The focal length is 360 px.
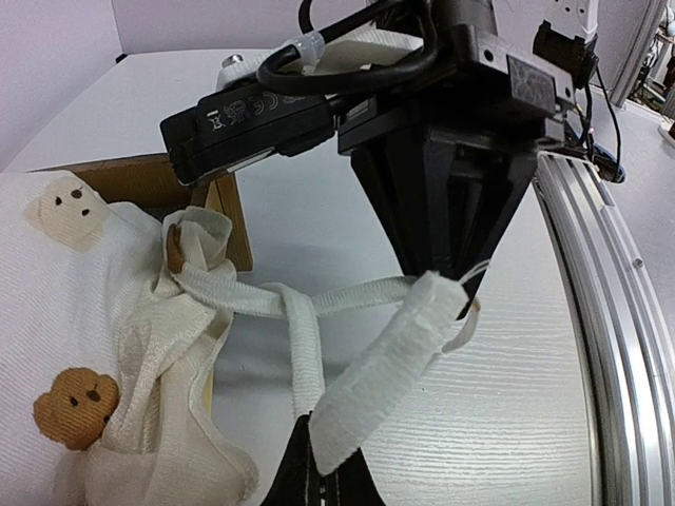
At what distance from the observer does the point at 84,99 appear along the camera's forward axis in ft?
1.585

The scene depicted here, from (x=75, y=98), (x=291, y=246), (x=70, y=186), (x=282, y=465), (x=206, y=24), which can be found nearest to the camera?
(x=282, y=465)

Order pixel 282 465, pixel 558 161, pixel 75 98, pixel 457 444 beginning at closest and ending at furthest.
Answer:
pixel 282 465, pixel 457 444, pixel 558 161, pixel 75 98

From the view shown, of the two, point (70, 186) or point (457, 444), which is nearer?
point (70, 186)

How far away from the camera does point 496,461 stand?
189mm

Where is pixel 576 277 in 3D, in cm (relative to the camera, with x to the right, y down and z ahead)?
(23.3, 2.9, 28.0)

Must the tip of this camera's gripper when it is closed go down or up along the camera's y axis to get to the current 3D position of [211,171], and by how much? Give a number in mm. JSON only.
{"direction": "up", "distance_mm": 74}

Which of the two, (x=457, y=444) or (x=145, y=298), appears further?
(x=457, y=444)

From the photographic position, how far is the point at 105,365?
0.109m

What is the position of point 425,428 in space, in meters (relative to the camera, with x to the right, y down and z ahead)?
(0.063, 0.117, 0.205)

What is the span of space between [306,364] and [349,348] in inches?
5.09

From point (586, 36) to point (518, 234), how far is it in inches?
10.57

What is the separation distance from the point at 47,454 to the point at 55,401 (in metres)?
0.019

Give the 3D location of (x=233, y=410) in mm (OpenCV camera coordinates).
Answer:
(-60, 105, 210)

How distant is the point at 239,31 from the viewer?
587mm

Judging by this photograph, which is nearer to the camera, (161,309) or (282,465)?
(282,465)

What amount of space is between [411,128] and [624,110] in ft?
2.545

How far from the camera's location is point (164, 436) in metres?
0.100

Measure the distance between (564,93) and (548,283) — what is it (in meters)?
0.223

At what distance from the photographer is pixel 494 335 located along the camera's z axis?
0.247 meters

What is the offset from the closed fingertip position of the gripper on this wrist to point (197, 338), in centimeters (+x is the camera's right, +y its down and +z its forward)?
(-5.0, -1.7, 3.8)

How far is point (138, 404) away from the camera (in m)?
0.106

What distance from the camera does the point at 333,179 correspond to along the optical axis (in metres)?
0.349

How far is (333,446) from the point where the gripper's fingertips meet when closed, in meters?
0.022

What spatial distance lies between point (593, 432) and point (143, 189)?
35.8 cm

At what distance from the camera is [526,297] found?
269 mm

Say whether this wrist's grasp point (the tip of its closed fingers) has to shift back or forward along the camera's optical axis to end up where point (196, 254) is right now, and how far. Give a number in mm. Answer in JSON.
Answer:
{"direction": "forward", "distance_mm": 50}
